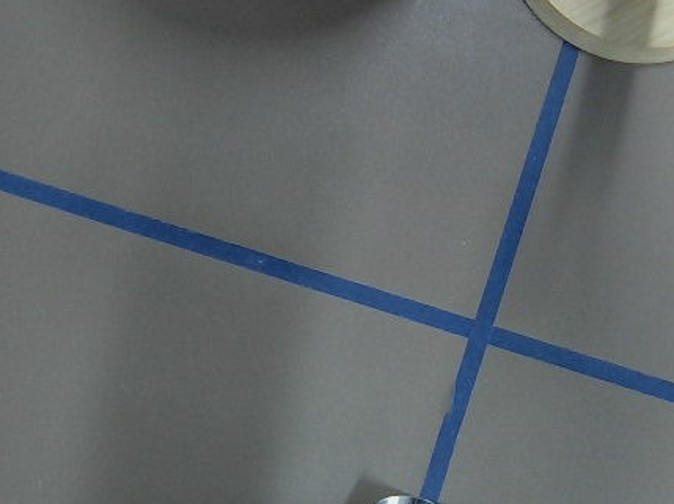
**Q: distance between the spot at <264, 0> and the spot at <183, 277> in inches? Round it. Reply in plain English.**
Close to 6 inches.

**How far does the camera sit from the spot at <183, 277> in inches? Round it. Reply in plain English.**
It's about 15 inches away.

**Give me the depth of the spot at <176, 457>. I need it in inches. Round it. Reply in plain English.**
Estimated at 15 inches.

